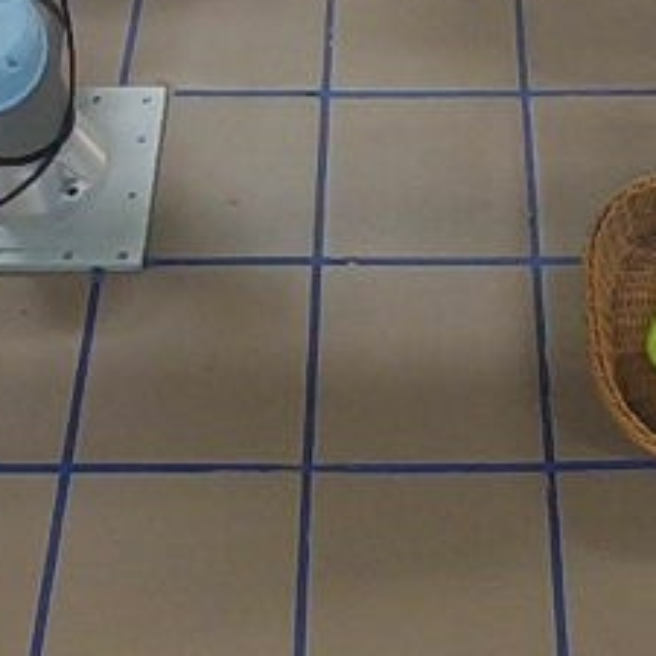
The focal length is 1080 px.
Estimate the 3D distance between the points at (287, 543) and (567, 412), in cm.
30.8
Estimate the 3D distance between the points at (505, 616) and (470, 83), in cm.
64.2
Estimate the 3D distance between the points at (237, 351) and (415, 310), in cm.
19.3
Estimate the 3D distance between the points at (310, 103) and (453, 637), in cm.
65.3
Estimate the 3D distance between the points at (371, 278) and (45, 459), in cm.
38.3
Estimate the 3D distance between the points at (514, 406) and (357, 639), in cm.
27.8
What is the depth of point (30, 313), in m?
1.153
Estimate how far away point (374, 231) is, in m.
1.202
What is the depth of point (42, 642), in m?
0.980
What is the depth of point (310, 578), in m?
1.009
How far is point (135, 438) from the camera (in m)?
1.084
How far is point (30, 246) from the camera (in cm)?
118.0
